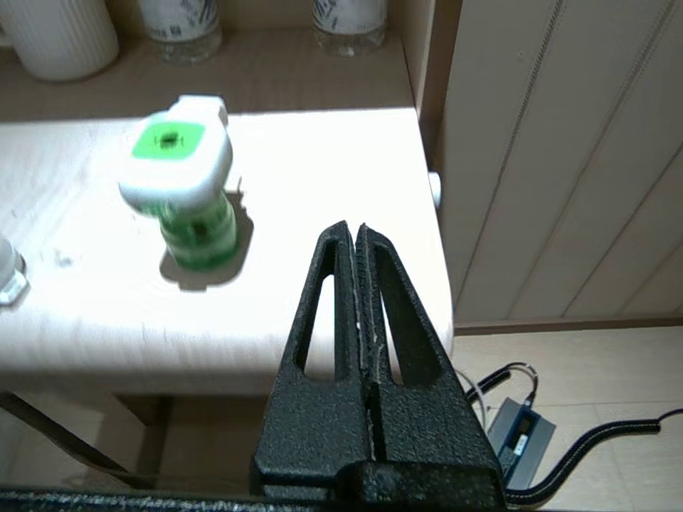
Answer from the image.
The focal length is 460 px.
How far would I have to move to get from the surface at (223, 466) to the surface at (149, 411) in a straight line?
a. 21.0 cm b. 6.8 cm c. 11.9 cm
a.
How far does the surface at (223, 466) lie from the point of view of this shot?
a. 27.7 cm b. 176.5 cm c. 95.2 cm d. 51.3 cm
c.
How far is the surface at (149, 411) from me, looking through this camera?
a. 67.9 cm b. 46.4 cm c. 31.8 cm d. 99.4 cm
d.
